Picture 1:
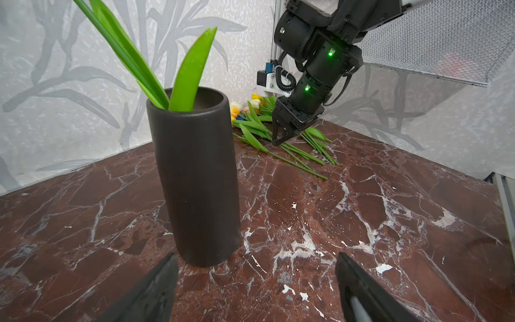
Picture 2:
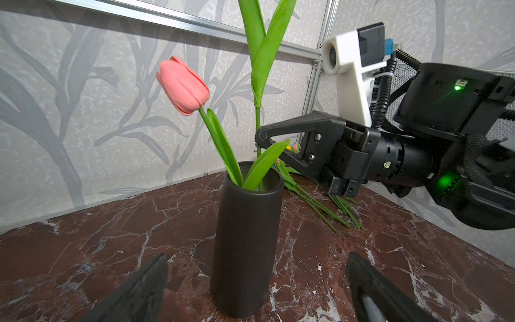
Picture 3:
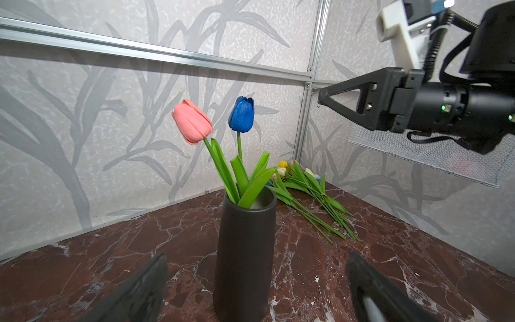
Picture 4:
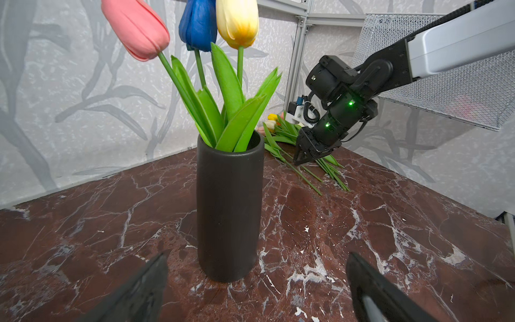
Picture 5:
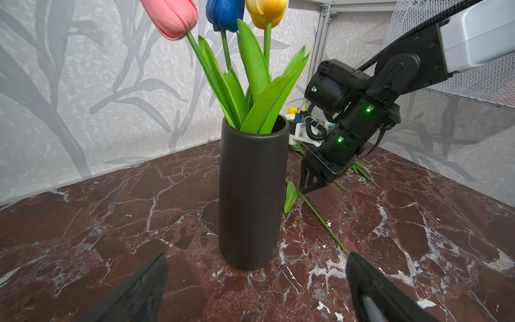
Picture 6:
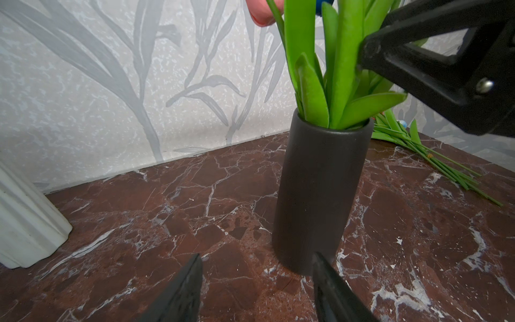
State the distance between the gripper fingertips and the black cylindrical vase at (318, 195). About 10.7 centimeters.
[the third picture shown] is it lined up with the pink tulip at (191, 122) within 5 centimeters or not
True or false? False.
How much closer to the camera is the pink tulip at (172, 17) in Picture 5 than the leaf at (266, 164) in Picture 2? 5.4 centimeters.
